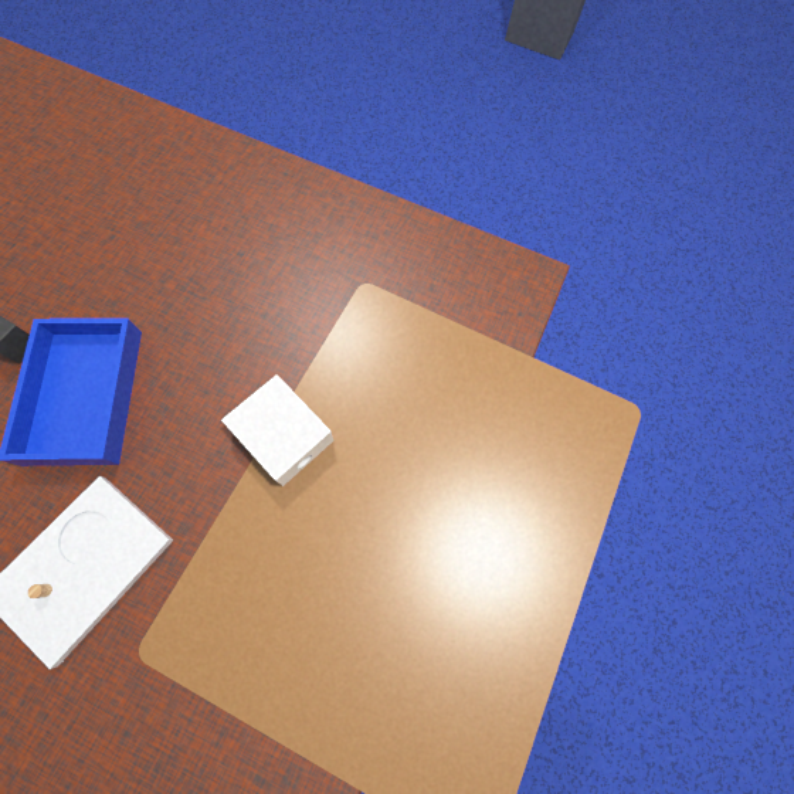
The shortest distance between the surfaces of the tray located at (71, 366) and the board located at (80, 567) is 0.5 inches.
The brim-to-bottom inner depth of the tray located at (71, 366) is 0.9 inches.
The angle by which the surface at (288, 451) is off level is 0°.
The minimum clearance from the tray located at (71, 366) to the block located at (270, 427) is 3.9 inches.
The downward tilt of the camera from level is 71°.
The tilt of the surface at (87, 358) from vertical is 90°.
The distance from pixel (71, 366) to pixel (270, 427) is 8.4 inches.
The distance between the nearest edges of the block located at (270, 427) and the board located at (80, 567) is 3.9 inches.
